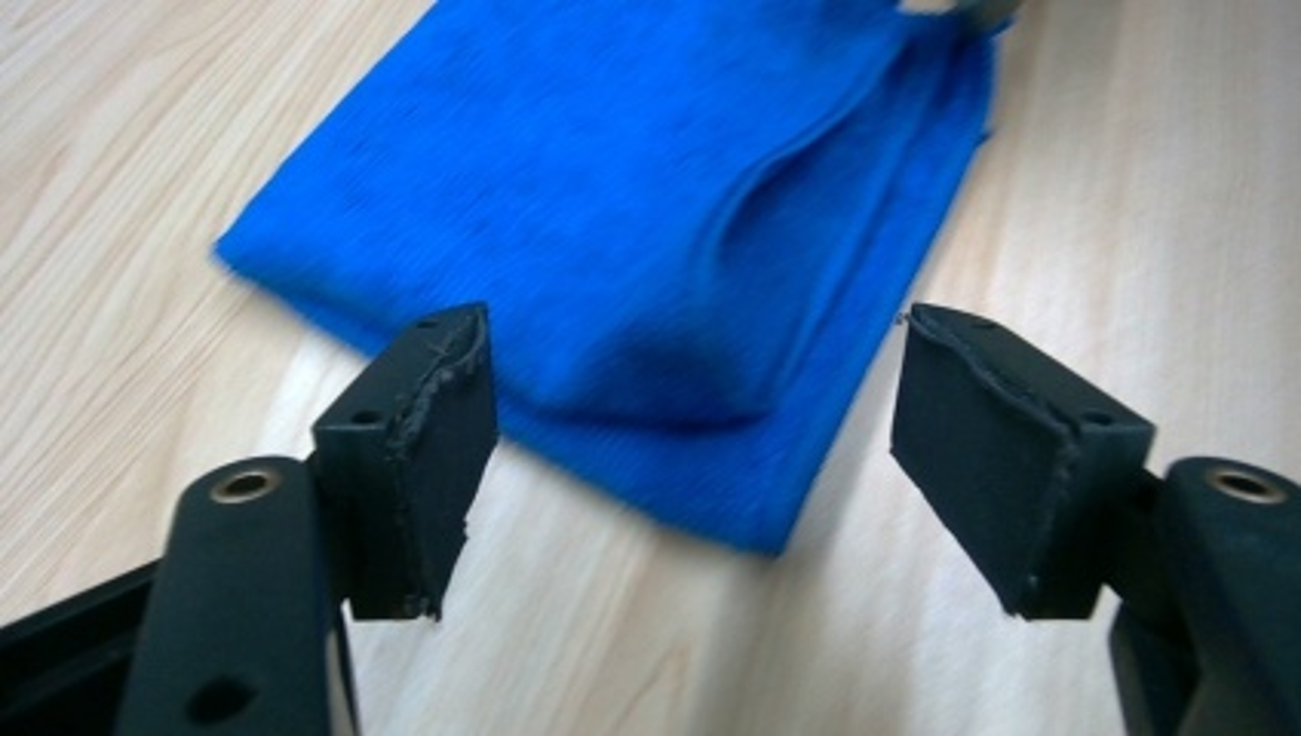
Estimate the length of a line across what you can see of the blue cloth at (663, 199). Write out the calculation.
Real size ≈ 15.4 cm
Edge pixels: (381, 63), (895, 312)
Size in the image = √((895 − 381)² + (312 − 63)²) = 571 px
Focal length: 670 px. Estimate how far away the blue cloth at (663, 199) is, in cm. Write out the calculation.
Depth = focal length × real size / size in the image = 670 × 15.4 / 571 = 18.1 cm
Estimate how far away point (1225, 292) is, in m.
0.156
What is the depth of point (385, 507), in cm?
7.4
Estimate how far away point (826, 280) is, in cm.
15.2
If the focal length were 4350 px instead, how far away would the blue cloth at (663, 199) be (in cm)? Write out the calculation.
Depth = focal length × real size / size in the image = 4350 × 15.4 / 571 = 117.3 cm
